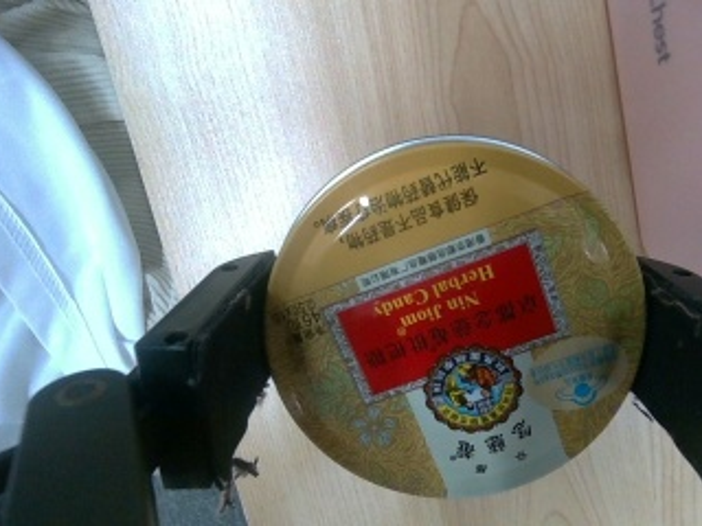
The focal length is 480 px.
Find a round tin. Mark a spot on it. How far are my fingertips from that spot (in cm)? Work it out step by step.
Where the fingertips would meet: at (436, 290), depth ≈ 11.2 cm
Round tin: at (455, 303), depth ≈ 8.0 cm
Ahead = object depth - fingertip depth = 8.0 - 11.2 = -3.2 cm
Right of the fingertips ≈ 0.1 cm
Down from the fingertips ≈ 0.0 cm
Straight-line distance = √(ahead² + right² + down²) = √((-3.2)² + 0.1² + 0.0²) = 3.2 cm
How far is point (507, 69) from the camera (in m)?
0.17
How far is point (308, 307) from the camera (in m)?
0.08
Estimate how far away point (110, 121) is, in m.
0.22
